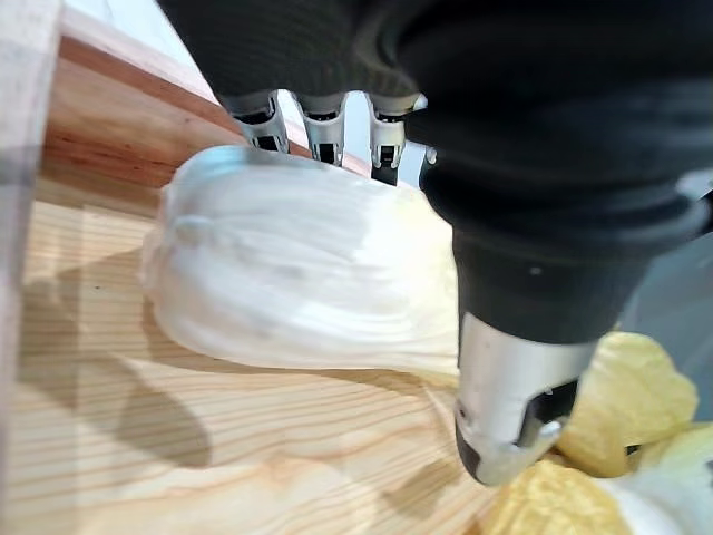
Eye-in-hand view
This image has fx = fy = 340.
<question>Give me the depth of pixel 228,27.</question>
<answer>65 millimeters.</answer>
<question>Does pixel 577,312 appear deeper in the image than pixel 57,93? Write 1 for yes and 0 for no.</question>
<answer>0</answer>
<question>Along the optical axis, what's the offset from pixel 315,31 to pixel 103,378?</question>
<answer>64 millimeters.</answer>
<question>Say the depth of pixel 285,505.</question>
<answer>141 millimeters.</answer>
